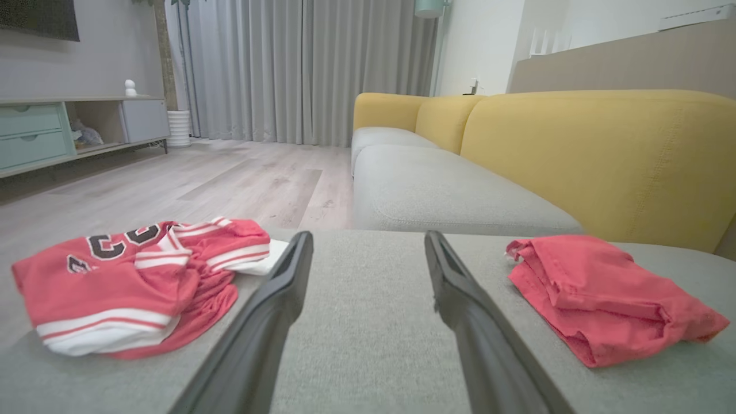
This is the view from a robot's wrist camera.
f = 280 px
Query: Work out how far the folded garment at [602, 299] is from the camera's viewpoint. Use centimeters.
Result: The folded garment at [602, 299] sits about 25.3 cm away.
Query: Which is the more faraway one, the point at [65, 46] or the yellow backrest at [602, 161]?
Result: The point at [65, 46] is more distant.
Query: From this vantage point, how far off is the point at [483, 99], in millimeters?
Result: Somewhere near 1518 mm.
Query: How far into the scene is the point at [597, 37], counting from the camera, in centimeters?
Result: Depth: 137.7 cm.
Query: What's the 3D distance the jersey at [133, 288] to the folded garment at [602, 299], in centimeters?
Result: Around 42.4 cm.
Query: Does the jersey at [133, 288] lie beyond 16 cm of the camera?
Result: yes
